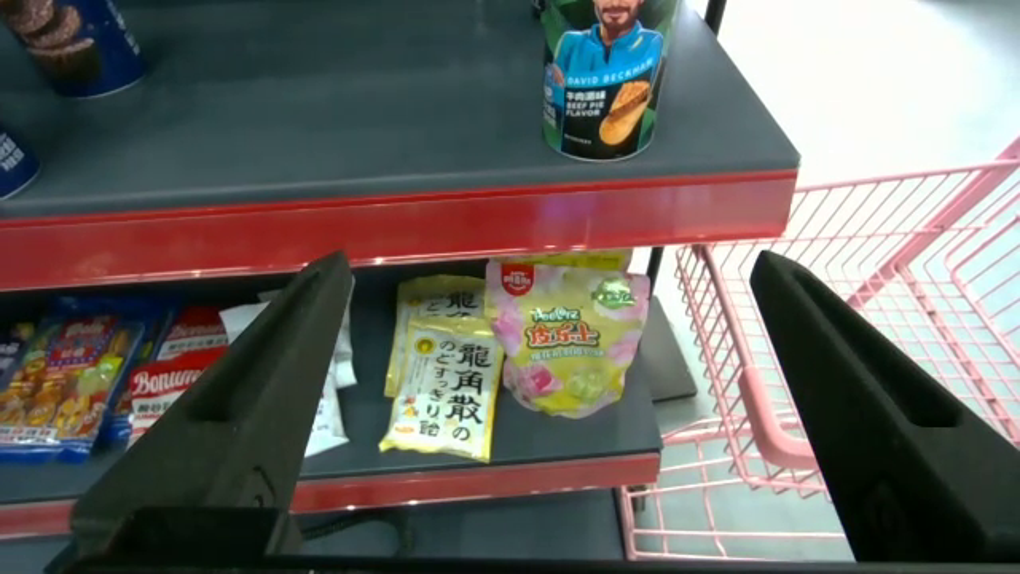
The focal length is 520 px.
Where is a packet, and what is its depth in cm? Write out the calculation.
Position in the image: (443, 404)
Opposite edges: (434, 452), (452, 318)
Apparent size = sqrt((452 - 434)^2 + (452 - 318)^2) = 135 px
Actual size ≈ 18.2 cm
Distance from the camera = focal length * actual size / apparent size = 520 * 18.2 / 135 = 70.1 cm
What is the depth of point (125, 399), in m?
0.66
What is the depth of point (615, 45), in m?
0.24
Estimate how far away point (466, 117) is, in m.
0.33
